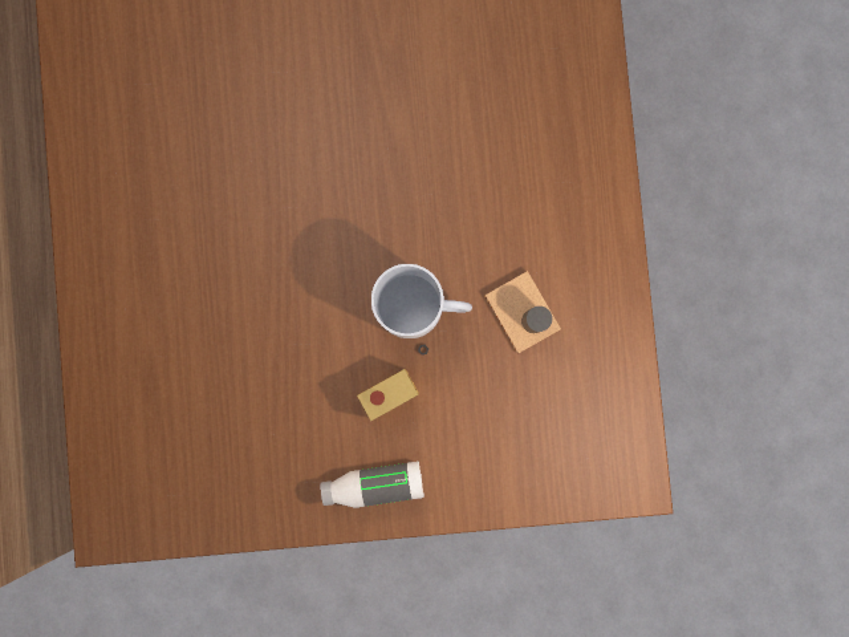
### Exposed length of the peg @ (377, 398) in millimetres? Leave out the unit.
12

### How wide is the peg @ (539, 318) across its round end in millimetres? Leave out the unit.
32

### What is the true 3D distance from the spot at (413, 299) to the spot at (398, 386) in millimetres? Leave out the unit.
127

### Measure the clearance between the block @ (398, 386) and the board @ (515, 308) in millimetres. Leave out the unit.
138

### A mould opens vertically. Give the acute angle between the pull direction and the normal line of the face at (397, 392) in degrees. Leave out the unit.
0

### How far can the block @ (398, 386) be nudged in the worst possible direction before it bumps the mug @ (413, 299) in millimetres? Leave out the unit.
39

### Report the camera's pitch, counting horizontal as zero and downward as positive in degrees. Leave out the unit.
87

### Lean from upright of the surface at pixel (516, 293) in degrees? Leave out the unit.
90

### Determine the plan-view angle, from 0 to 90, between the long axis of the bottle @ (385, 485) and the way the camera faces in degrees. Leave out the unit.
86

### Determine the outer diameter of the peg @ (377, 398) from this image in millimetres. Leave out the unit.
18

